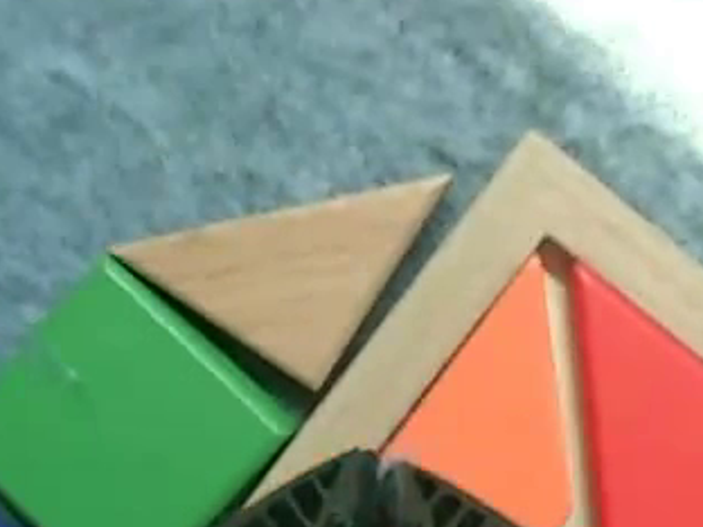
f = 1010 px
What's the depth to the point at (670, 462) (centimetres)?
About 13 centimetres

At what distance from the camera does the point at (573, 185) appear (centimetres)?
About 13 centimetres

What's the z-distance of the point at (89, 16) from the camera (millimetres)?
About 144 millimetres

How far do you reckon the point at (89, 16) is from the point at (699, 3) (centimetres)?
About 8 centimetres

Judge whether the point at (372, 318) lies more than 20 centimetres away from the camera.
Nope

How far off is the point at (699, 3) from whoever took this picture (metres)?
About 0.13 metres

